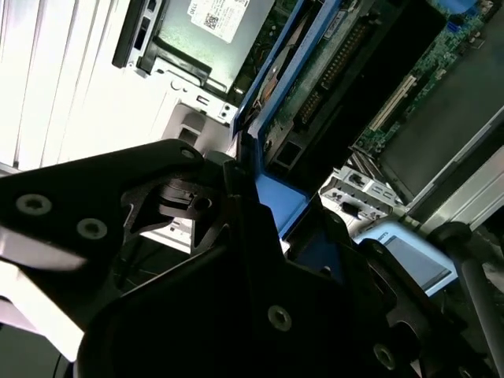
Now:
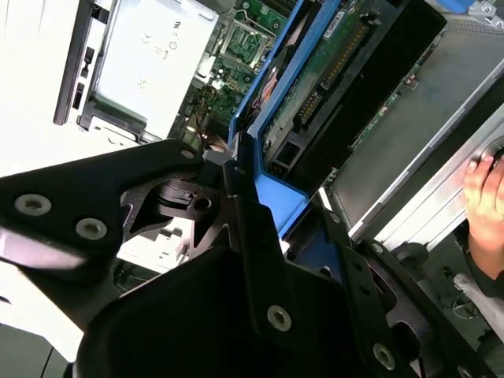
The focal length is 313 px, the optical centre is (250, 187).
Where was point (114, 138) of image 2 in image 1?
[177, 83]
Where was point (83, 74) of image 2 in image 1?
[150, 7]
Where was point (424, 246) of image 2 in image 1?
[468, 225]
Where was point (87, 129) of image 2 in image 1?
[149, 73]
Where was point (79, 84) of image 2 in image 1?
[145, 19]
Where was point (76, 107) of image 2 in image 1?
[138, 47]
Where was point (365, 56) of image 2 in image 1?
moved
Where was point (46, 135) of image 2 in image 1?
[101, 80]
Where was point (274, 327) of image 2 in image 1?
on the gripper
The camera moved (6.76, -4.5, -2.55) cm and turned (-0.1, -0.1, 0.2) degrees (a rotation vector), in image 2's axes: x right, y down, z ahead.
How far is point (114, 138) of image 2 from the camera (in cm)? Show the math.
Same point in image 1: (177, 83)
Lens distortion: small
With the camera's turn undone = (177, 83) rotated by (0.1, 0.1, -0.2) degrees = (177, 83)
Parallax in x = 177 - 114 = 63 px
Pixels from centre = 177 - 250 = -73 px
Depth = (focal length * move right - pixels from centre * move ahead) / parallax = (313 * 6.76 - (-73) * (-2.55)) / 63 = (2115.88 - 186.15) / 63 = 1929.73 / 63 = 30.6 cm
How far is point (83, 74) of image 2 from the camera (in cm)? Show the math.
Same point in image 1: (150, 7)
Lens distortion: small
With the camera's turn undone = (150, 7) rotated by (0.1, 0.1, -0.2) degrees = (150, 7)
Parallax in x = 150 - 83 = 67 px
Pixels from centre = 150 - 250 = -100 px
Depth = (focal length * move right - pixels from centre * move ahead) / parallax = (313 * 6.76 - (-100) * (-2.55)) / 67 = (2115.88 - 255) / 67 = 1860.88 / 67 = 27.8 cm
